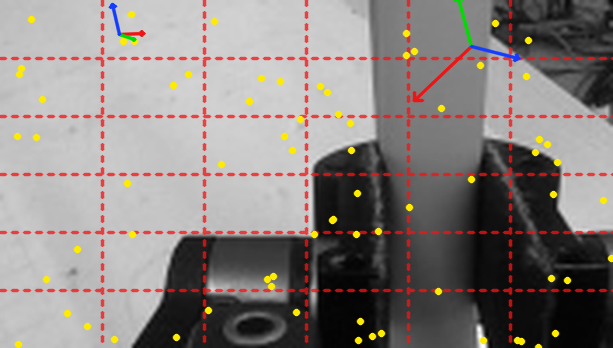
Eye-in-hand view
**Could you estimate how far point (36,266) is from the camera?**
41.2 cm

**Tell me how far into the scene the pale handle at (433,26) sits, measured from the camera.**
9.0 cm

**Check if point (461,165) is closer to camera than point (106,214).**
yes

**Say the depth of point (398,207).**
10.1 cm

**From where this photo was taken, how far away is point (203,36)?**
54.3 cm

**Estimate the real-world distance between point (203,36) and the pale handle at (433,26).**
46.9 cm

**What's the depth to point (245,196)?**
43.1 cm

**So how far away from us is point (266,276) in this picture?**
8.2 cm

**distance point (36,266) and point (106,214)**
4.6 cm

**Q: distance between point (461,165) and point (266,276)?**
3.1 cm

